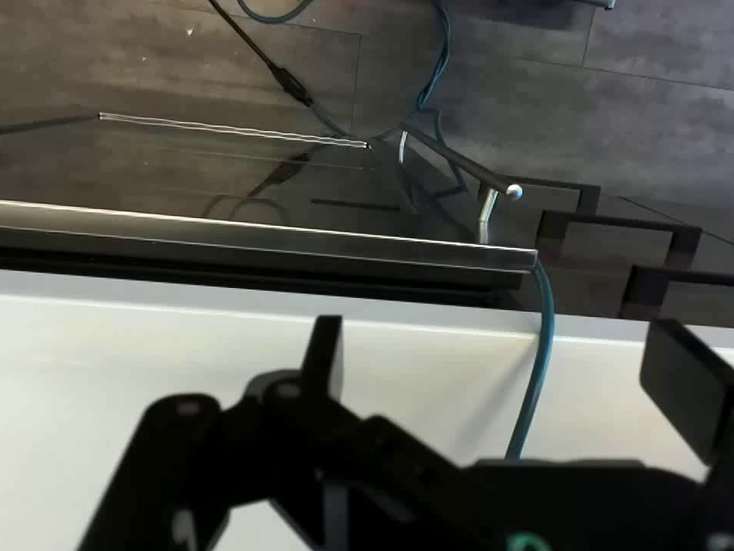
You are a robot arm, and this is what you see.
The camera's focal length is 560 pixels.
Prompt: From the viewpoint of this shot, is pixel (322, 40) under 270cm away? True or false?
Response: true

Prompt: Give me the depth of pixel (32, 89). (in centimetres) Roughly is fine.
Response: About 110cm.

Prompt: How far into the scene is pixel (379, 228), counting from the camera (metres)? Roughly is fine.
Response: Somewhere near 0.42m.

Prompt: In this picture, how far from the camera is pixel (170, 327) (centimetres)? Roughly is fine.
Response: Close to 35cm.

